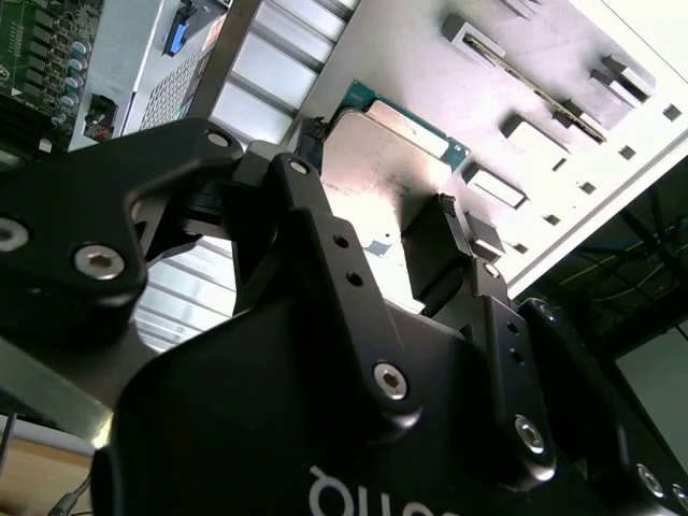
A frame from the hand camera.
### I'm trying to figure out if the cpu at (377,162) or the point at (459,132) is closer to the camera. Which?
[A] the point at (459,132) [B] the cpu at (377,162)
B

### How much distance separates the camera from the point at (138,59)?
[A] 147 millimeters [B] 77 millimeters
A

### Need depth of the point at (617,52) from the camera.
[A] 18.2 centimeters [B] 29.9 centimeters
B

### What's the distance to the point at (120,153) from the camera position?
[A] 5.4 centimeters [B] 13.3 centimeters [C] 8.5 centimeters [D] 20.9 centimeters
C

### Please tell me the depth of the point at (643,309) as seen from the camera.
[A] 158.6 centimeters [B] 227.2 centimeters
A

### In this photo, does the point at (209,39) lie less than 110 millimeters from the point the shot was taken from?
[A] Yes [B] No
B

